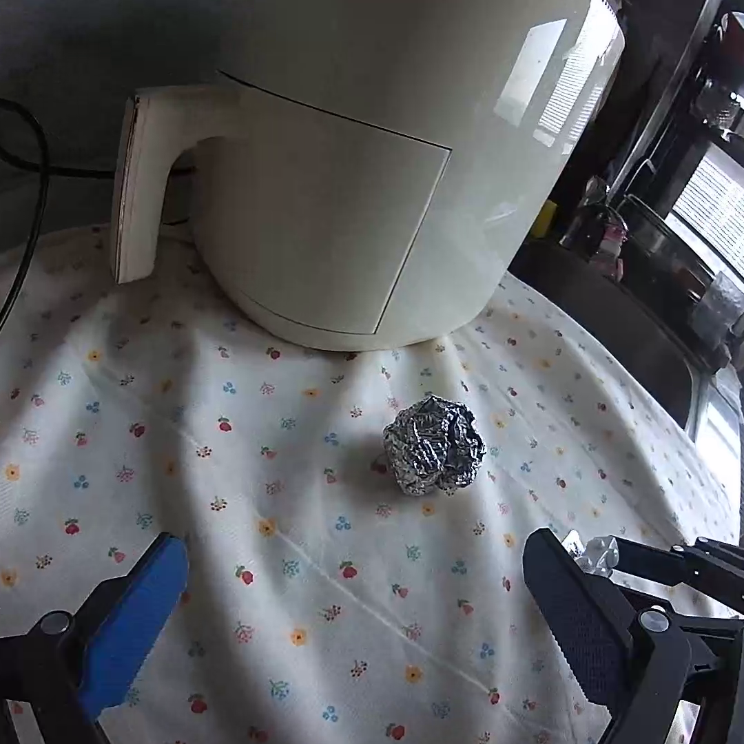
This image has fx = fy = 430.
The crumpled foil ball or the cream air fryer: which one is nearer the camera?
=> the cream air fryer
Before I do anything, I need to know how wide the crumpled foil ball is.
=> 4.4 centimetres
